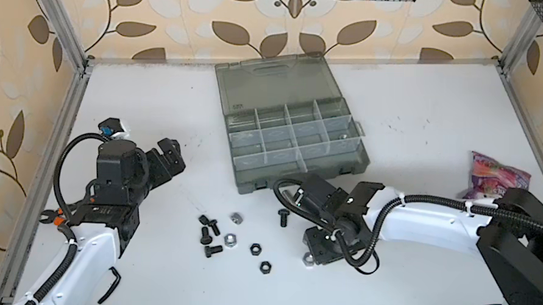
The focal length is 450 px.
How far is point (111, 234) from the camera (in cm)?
59.0
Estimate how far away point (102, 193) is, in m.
0.666
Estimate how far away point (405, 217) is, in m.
0.591
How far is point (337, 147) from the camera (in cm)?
102.4
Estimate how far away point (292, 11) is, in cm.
114.1
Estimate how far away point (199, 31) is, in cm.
119.0
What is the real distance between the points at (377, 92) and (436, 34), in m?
0.219
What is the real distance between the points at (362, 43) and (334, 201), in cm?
61.1
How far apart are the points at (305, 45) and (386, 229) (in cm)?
69.8
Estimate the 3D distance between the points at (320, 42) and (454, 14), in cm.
34.7
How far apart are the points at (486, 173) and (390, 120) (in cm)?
24.6
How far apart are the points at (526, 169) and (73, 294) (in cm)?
95.9
